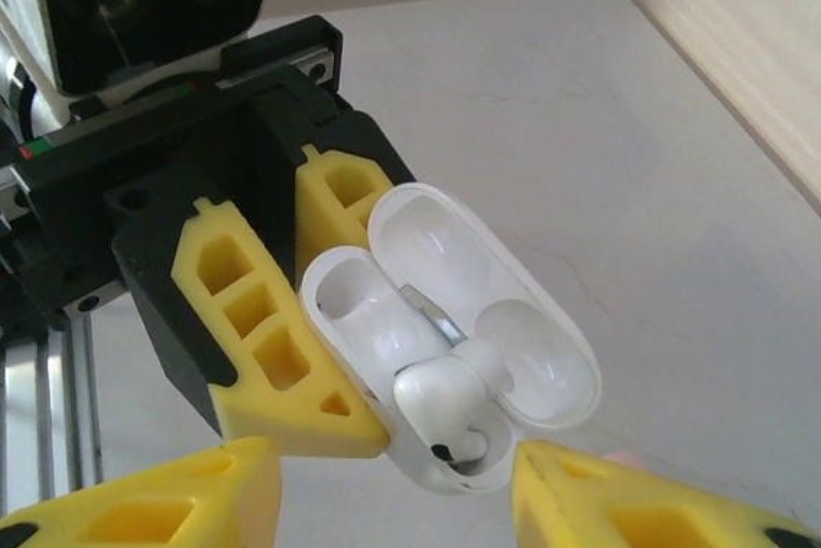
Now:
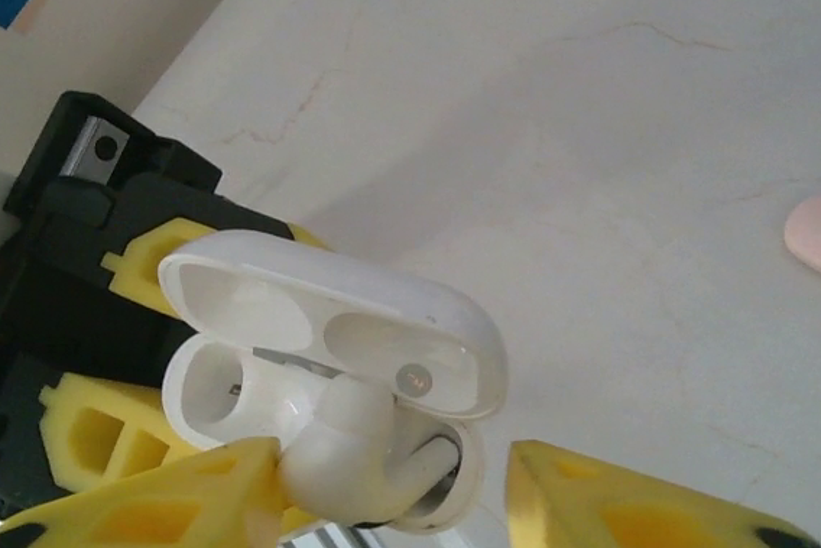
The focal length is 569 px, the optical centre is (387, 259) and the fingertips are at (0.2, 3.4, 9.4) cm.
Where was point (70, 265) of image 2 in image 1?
[278, 129]
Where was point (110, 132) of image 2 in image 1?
[327, 64]
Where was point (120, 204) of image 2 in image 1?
[338, 121]
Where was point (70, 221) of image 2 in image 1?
[294, 102]
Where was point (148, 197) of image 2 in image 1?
[361, 132]
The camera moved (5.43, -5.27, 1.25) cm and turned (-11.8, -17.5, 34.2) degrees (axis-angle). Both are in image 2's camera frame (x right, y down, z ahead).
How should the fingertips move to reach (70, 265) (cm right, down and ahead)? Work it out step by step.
Same point in image 1: (278, 129)
Lens distortion: small
Corrected for the turn = (278, 129) rotated by (11.8, 17.5, -34.2) degrees = (352, 48)
Disparity in x = 352 − 70 = 282 px
Pixels from centre = 352 − 387 = -35 px
Depth = (focal length × move right − pixels from centre × move ahead) / disparity = (569 × 5.43 − (-35) × 1.25) / 282 = (3089.67 − (-43.75)) / 282 = 3133.42 / 282 = 11.1 cm
Right of the camera = (x − centre x) × depth / focal length = (70 − 387) × 11.1 / 569 = -6.2 cm
Down from the camera = (y − centre y) × depth / focal length = (265 − 259) × 11.1 / 569 = 0.1 cm
From the fingertips = (right, down, depth) − fingertips = (-6.2, 0.1, 11.1) − (0.2, 3.4, 9.4) = (-6.4, -3.3, 1.7) cm
Would closing now pinch that exact spot? no
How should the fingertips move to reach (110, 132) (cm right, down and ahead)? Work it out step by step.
Same point in image 1: (327, 64)
Lens distortion: small
Corrected for the turn = (327, 64) rotated by (11.8, 17.5, -34.2) degrees = (351, -45)
Disparity in x = 351 − 110 = 241 px
Pixels from centre = 351 − 387 = -36 px
Depth = (focal length × move right − pixels from centre × move ahead) / disparity = (569 × 5.43 − (-36) × 1.25) / 241 = (3089.67 − (-45)) / 241 = 3134.67 / 241 = 13.0 cm
Right of the camera = (x − centre x) × depth / focal length = (110 − 387) × 13.0 / 569 = -6.3 cm
Down from the camera = (y − centre y) × depth / focal length = (132 − 259) × 13.0 / 569 = -2.9 cm
From the fingertips = (right, down, depth) − fingertips = (-6.3, -2.9, 13.0) − (0.2, 3.4, 9.4) = (-6.5, -6.3, 3.6) cm
Would closing now pinch that exact spot? no
